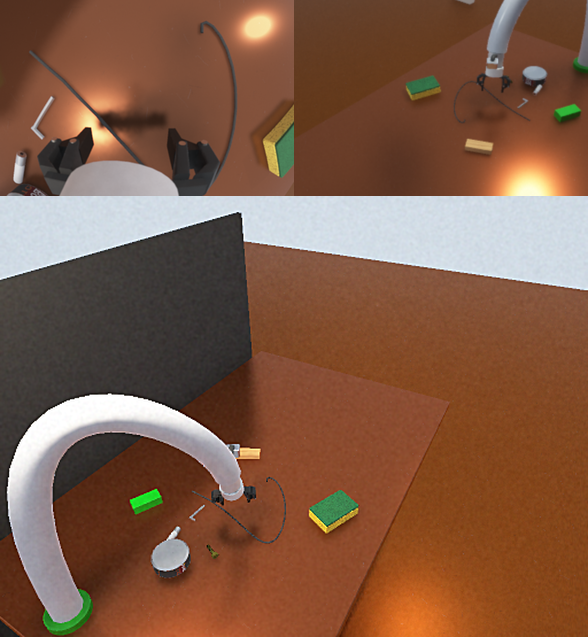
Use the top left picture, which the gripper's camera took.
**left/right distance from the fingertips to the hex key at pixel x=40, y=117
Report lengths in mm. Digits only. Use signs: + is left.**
108

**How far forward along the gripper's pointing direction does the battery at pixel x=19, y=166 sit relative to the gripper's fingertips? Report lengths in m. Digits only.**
0.006

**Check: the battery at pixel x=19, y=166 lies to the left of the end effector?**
Yes.

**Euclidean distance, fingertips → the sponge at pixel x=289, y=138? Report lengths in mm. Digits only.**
217

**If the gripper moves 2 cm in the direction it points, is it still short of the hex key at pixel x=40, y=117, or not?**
Yes.

